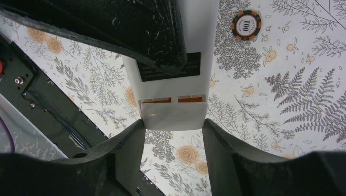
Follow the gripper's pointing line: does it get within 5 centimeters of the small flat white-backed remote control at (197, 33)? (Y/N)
N.

